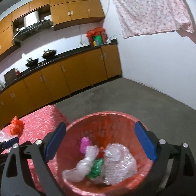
Prompt: How much more distant from the viewpoint is the red basin at (113, 116) than the green scrap at (95, 167)? Report lengths in cm. No need to be exact. Say it as you would aloud.
Response: Nine centimetres

Prompt: How much more distant from the viewpoint is point (166, 106) than the pink scrap at (85, 143)? Report lengths in cm. No need to be exact. Say it as you would aloud.
Response: Fifty-seven centimetres

Prompt: How much more distant from the viewpoint is point (107, 22) than point (150, 145)? Report lengths in cm. No need to be exact. Say it as you would aloud.
Response: One hundred forty-five centimetres

